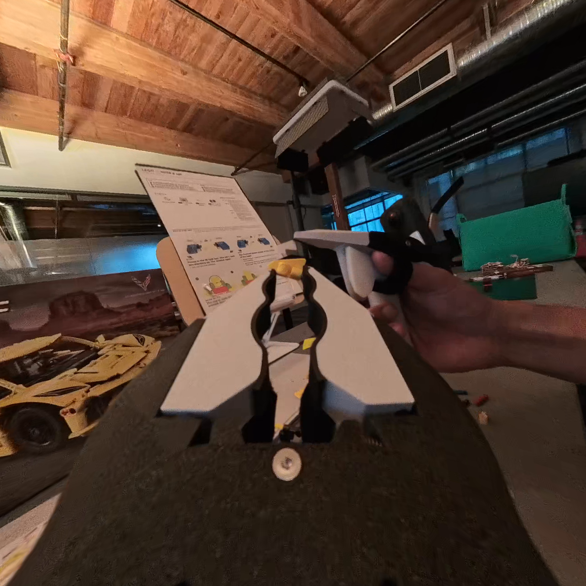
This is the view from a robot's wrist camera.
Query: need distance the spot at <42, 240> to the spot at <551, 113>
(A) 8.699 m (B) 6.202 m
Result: (A) 8.699 m
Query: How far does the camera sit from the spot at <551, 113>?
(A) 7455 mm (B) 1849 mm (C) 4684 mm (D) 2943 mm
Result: (C) 4684 mm
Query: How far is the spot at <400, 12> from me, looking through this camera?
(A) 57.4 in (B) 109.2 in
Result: (B) 109.2 in
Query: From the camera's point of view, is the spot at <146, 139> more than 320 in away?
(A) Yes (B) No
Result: (B) No
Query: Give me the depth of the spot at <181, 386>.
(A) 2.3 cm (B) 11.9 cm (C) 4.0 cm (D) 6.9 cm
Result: (D) 6.9 cm
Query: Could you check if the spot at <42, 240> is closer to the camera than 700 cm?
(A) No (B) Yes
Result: (B) Yes
